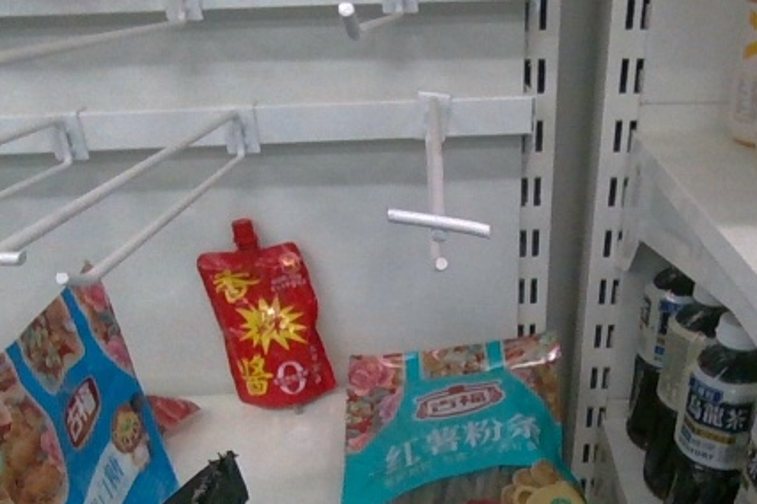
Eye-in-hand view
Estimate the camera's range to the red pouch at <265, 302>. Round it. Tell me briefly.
About 63 cm.
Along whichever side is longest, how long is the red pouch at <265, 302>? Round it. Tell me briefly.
Estimated 18 cm.
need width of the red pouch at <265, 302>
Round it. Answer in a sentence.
It measures about 9 cm.
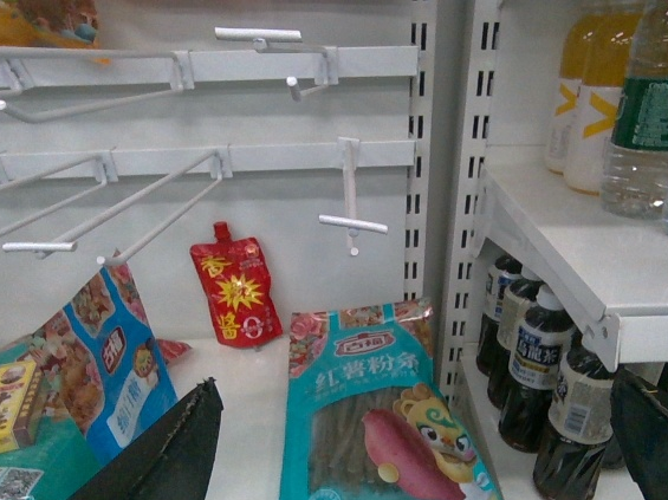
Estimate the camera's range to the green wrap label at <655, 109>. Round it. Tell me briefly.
About 38 cm.
